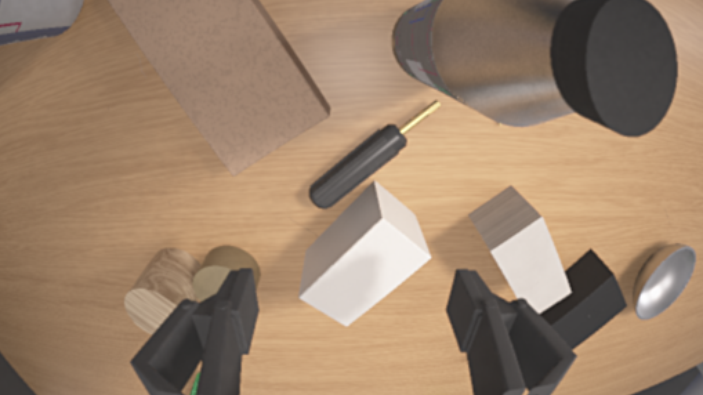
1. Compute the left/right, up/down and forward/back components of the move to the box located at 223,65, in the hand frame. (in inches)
2.8 inches left, 3.8 inches up, 3.0 inches forward.
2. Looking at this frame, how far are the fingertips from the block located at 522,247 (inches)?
Approximately 5.2 inches.
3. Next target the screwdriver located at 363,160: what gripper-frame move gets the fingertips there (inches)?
0.4 inches right, 1.3 inches up, 3.5 inches forward.
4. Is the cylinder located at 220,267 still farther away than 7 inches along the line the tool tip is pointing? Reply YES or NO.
NO.
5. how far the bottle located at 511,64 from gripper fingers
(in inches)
Approximately 4.4 inches.
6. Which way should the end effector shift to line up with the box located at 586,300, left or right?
Right.
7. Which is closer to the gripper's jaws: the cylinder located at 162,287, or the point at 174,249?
The cylinder located at 162,287.
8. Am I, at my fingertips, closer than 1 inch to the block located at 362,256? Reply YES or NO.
NO.
